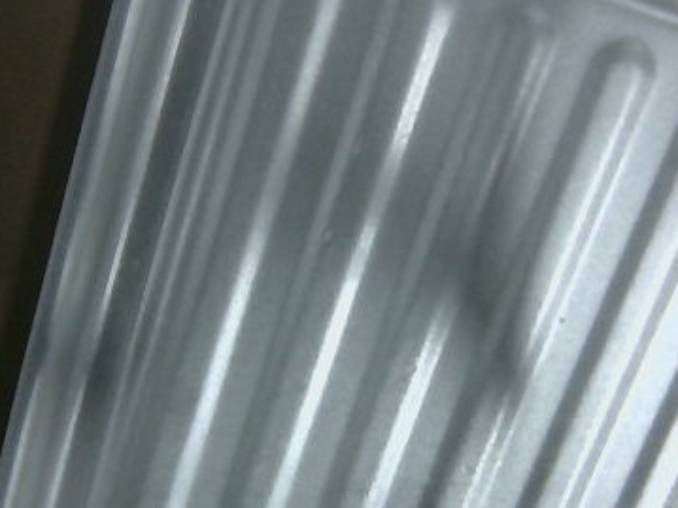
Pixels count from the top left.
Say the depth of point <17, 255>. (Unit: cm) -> 17.6 centimetres
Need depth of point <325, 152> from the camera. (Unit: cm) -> 16.8 centimetres
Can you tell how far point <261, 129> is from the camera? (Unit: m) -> 0.168 metres
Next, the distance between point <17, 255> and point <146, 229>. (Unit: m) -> 0.027 metres
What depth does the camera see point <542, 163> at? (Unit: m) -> 0.168 metres
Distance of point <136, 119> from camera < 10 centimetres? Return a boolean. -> false
